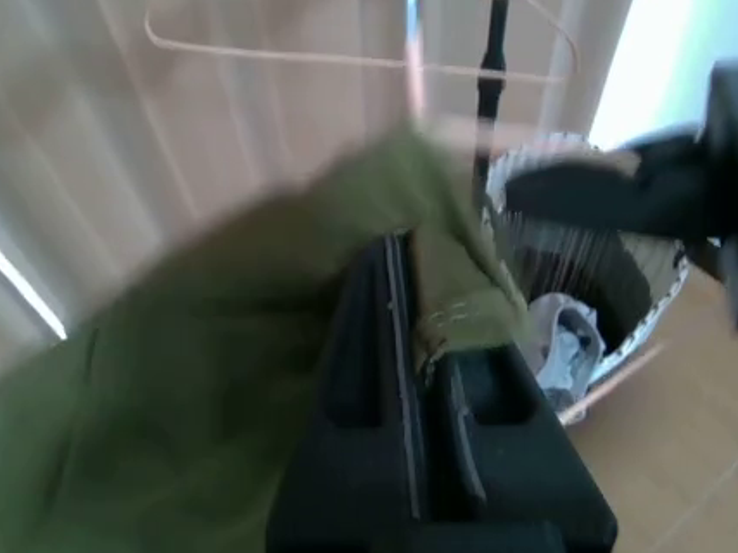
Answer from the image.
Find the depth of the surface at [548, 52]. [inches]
Close to 46.7 inches.
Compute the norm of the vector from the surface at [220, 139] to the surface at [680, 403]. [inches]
About 43.0 inches.
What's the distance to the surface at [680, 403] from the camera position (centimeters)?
Looks like 122.1 centimeters.
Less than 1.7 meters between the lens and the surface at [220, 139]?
yes
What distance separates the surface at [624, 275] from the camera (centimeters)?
Depth: 110.6 centimeters.
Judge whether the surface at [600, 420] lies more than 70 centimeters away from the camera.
yes
